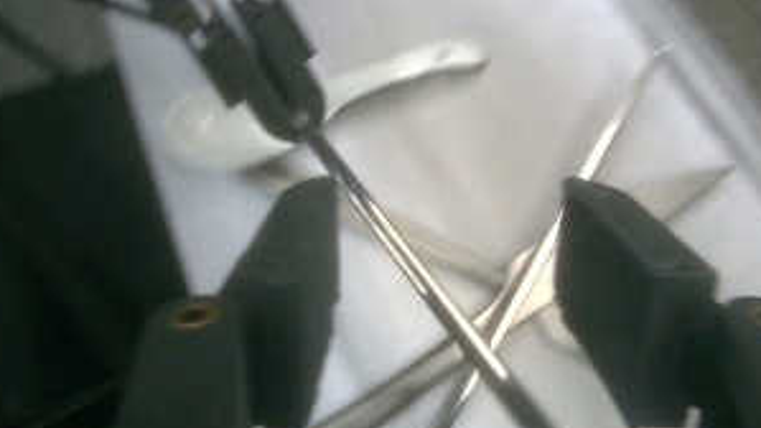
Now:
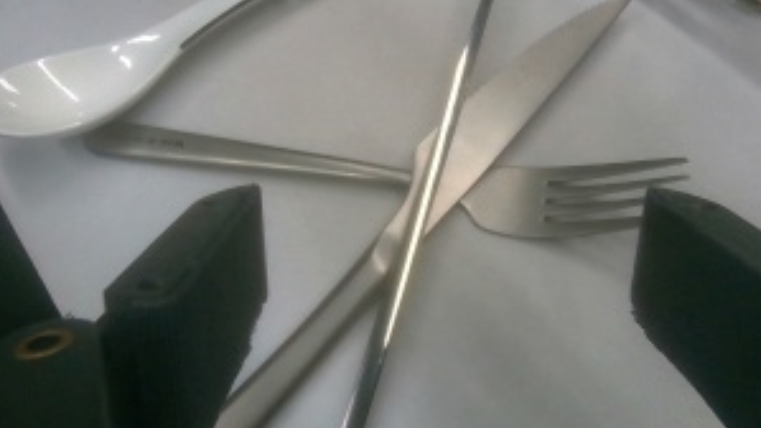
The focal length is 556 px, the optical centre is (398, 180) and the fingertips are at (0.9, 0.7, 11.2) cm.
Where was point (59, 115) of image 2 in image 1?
[232, 142]
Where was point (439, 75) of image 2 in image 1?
[545, 192]
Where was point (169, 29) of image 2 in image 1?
[331, 89]
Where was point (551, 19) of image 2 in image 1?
[656, 165]
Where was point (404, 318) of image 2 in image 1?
[481, 385]
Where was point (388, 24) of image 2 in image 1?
[513, 130]
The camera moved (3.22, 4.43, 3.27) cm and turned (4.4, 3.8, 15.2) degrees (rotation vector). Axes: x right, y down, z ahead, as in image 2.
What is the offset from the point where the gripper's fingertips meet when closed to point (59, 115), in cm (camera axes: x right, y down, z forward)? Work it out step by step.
In image 1: (232, 142)
Lens distortion: small
With the camera's turn undone = (232, 142) rotated by (-4.4, -3.8, -15.2) degrees = (193, 235)
Parallax in x = 193 − 59 = 134 px
Pixels from centre = 193 − 398 = -205 px
Depth = (focal length × move right − pixels from centre × move ahead) ÷ parallax = (556 × 3.22 − (-205) × 3.27) ÷ 134 = (1790.32 − (-670.35)) ÷ 134 = 2460.67 ÷ 134 = 18.4 cm
Right of the camera = (x − centre x) × depth ÷ focal length = (59 − 398) × 18.4 ÷ 556 = -11.2 cm
Down from the camera = (y − centre y) × depth ÷ focal length = (115 − 180) × 18.4 ÷ 556 = -2.2 cm
Offset = (right, down, depth) − fingertips = (-11.2, -2.2, 18.4) − (0.9, 0.7, 11.2) = (-12.1, -2.9, 7.2) cm
Between the fingers? no
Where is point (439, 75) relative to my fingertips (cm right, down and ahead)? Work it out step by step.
In image 1: (545, 192)
Lens distortion: small
With the camera's turn undone = (545, 192) rotated by (-4.4, -3.8, -15.2) degrees = (510, 200)
Parallax in y = 200 − 75 = 125 px
Pixels from centre = 200 − 180 = 20 px
Depth = (focal length × move down − pixels from centre × move ahead) ÷ parallax = (556 × 4.43 − 20 × 3.27) ÷ 125 = (2463.08 − 65.4) ÷ 125 = 2397.68 ÷ 125 = 19.2 cm
Right of the camera = (x − centre x) × depth ÷ focal length = (439 − 398) × 19.2 ÷ 556 = 1.4 cm
Down from the camera = (y − centre y) × depth ÷ focal length = (75 − 180) × 19.2 ÷ 556 = -3.6 cm
Offset = (right, down, depth) − fingertips = (1.4, -3.6, 19.2) − (0.9, 0.7, 11.2) = (0.5, -4.3, 8.0) cm
Between the fingers? no
